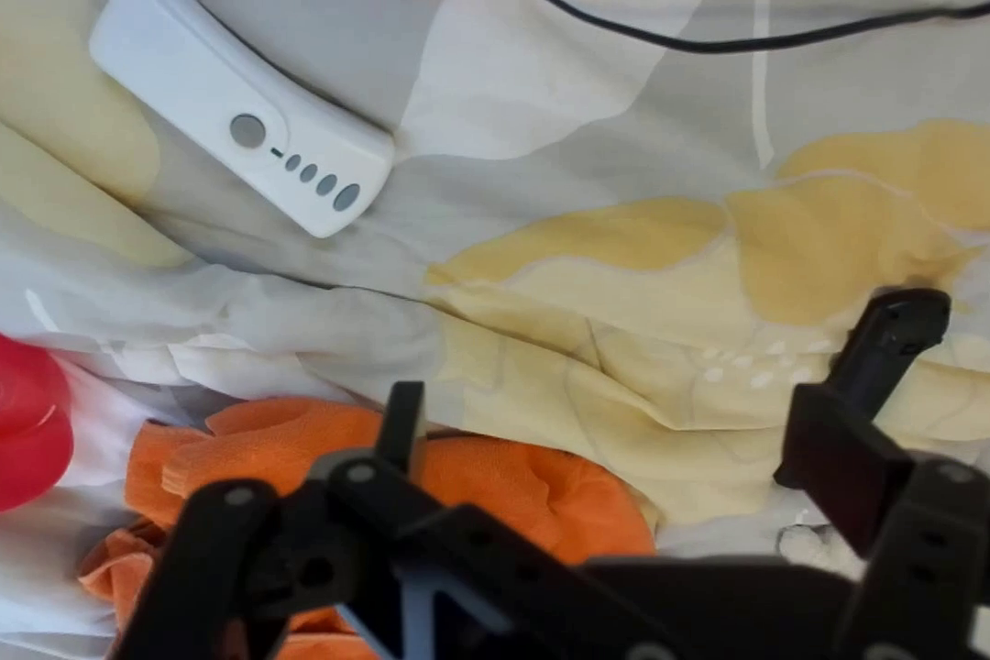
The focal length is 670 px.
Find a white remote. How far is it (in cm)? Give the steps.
Location: (188, 87)
Edge pixels: (206, 149), (267, 62)
Apparent size = √((267 − 206)² + (149 − 62)²) = 106 px
Physical size ≈ 4.7 cm
Distance = focal length × physical size ÷ apparent size = 670 × 4.7 ÷ 106 = 29.7 cm
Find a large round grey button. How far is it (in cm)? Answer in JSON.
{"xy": [247, 130], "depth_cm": 29.1}
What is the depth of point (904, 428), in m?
0.49
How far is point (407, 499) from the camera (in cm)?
10.6
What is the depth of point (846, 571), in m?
0.59
